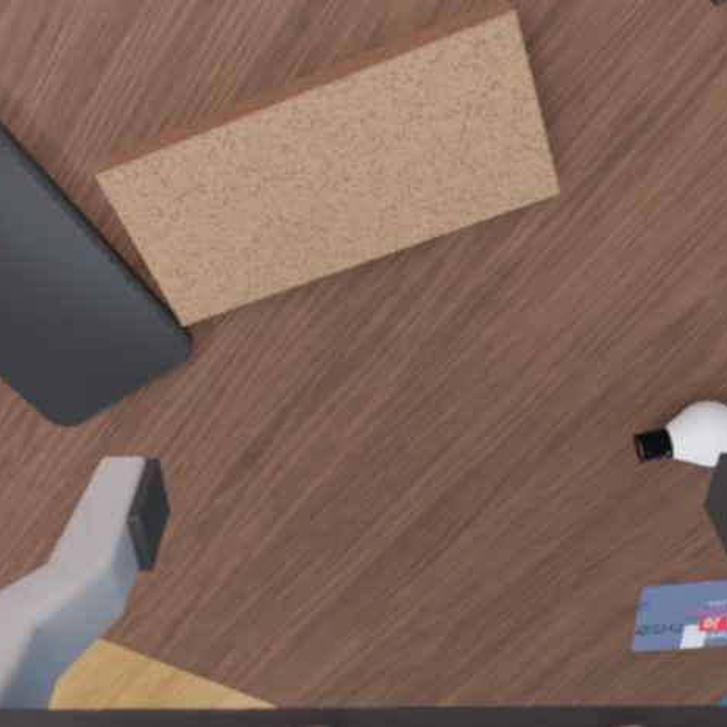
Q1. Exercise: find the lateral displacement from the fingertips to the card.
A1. right: 6.9 in

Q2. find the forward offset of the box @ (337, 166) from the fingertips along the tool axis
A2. 6.2 in

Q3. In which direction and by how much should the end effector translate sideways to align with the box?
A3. left: 0.9 in

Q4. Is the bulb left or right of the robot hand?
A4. right

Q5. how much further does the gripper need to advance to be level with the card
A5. 7.3 in

